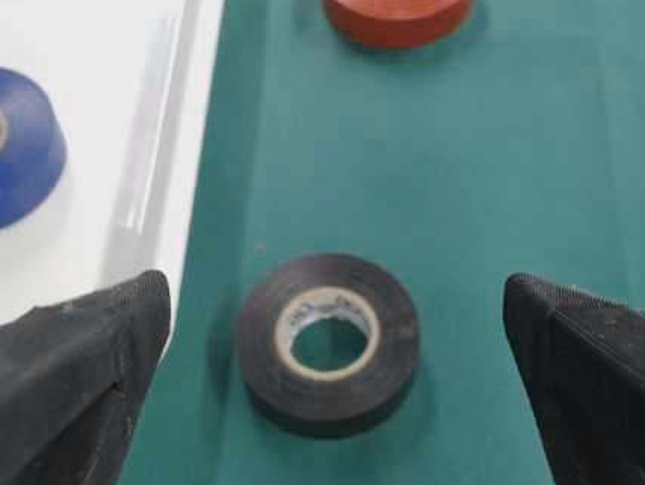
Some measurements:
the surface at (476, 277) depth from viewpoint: 37.6 centimetres
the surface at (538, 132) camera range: 41.2 centimetres
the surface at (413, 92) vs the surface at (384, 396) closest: the surface at (384, 396)
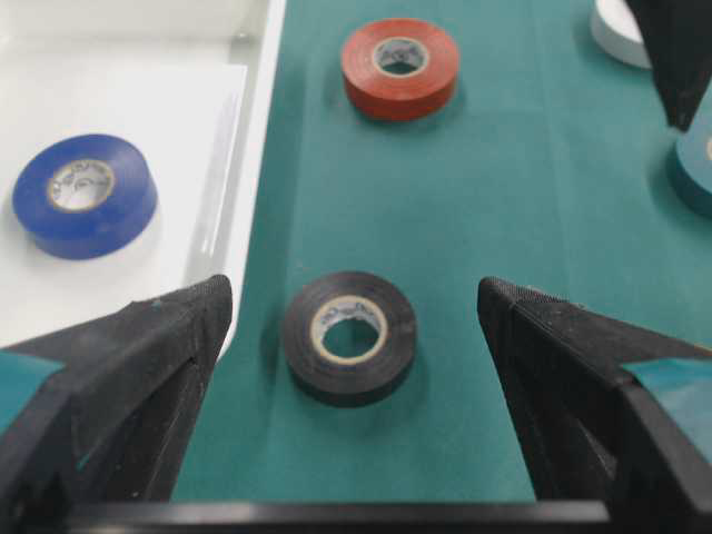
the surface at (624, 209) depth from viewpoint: 40.0 centimetres
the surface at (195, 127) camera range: 44.3 centimetres
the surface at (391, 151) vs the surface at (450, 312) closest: the surface at (450, 312)
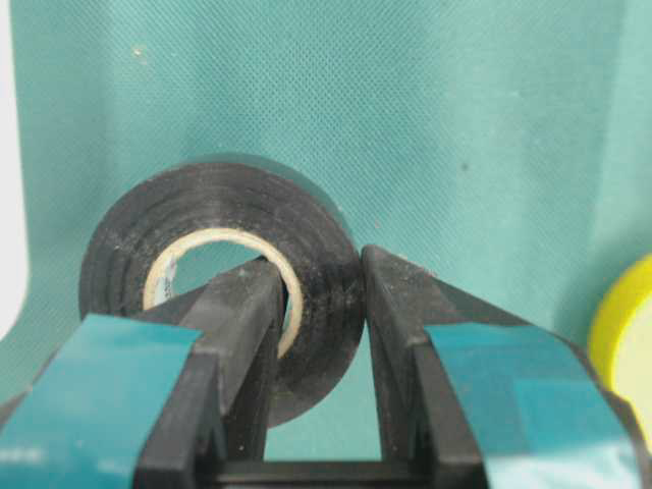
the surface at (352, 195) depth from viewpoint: 20.5 centimetres
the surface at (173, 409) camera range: 7.3 centimetres
